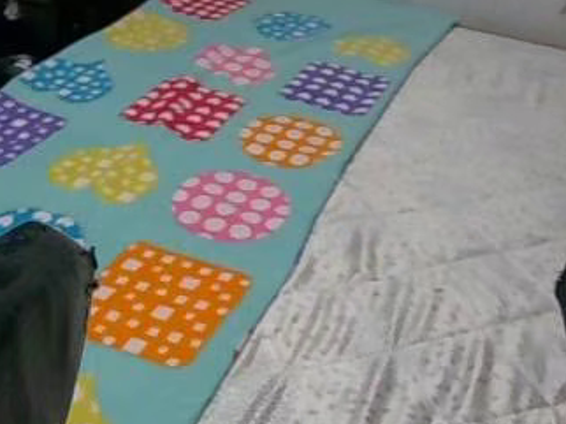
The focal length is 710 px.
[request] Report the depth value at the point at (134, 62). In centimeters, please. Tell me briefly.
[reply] Measured from the camera, the point at (134, 62) is 103.2 cm away.
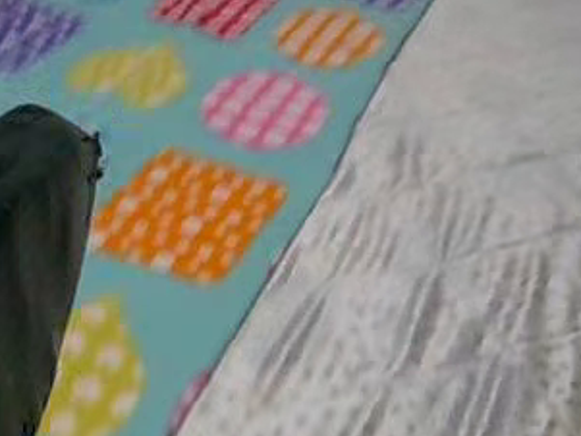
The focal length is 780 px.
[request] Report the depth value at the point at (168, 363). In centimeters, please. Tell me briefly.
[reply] Measured from the camera, the point at (168, 363) is 56.0 cm away.
